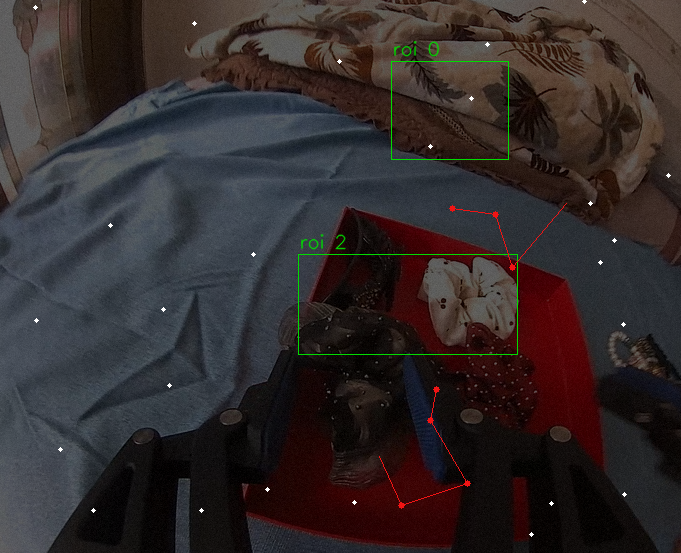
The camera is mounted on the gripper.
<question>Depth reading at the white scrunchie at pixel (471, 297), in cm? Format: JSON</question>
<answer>{"result_cm": 22.4}</answer>
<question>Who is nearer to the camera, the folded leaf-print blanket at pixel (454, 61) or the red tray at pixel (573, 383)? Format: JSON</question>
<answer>{"result": "red tray"}</answer>
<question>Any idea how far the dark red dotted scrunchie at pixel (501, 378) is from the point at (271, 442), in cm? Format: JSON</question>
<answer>{"result_cm": 15.2}</answer>
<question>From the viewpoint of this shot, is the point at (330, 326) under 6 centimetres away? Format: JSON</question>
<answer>{"result": false}</answer>
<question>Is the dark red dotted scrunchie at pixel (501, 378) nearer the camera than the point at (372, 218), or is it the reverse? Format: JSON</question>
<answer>{"result": "dark red dotted scrunchie at pixel (501, 378)"}</answer>
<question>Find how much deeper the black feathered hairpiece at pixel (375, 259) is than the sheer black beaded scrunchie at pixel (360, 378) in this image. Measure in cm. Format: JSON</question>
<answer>{"result_cm": 9.5}</answer>
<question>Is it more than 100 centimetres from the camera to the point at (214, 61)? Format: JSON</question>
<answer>{"result": false}</answer>
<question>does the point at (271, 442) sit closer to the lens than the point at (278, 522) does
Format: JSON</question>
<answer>{"result": true}</answer>
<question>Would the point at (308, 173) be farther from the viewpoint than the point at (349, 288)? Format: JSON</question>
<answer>{"result": true}</answer>
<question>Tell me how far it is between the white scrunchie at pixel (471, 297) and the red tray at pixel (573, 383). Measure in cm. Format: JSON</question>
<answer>{"result_cm": 12.7}</answer>
